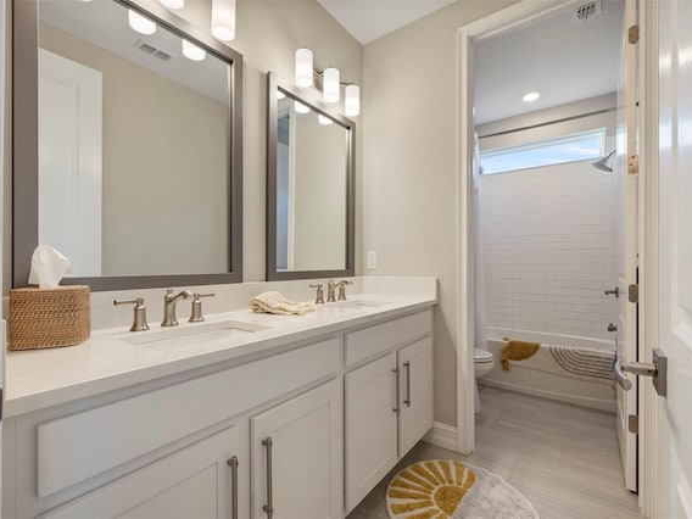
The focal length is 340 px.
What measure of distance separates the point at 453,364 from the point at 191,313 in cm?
146

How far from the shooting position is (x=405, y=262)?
84.1 inches

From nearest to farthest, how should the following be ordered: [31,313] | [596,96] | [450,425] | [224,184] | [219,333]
[31,313] < [219,333] < [224,184] < [450,425] < [596,96]

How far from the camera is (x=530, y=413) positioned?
2.43m

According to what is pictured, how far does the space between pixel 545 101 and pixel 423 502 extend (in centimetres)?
339

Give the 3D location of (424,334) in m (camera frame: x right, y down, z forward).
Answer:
(0.44, 0.42, 1.90)

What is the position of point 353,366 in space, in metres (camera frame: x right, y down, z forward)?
(0.03, 0.42, 1.32)

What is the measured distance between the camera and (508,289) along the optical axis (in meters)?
3.56

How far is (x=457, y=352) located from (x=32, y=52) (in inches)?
84.9

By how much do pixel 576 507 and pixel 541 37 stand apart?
2.73 m

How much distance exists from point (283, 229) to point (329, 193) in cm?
51

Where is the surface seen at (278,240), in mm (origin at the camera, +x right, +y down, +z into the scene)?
(-346, -97, 1714)

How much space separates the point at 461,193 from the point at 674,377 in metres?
1.54

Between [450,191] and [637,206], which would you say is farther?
[450,191]

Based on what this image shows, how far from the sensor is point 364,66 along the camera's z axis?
2336 millimetres

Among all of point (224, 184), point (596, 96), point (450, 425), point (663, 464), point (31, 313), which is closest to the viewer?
point (663, 464)

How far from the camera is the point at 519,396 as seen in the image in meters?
2.77

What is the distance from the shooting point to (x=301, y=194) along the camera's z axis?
192cm

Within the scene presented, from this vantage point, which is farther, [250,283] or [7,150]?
[250,283]

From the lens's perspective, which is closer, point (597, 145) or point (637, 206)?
point (637, 206)

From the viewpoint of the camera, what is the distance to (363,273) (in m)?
2.30

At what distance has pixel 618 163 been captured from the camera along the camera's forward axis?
197cm

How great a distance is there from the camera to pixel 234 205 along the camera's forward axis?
4.89 feet
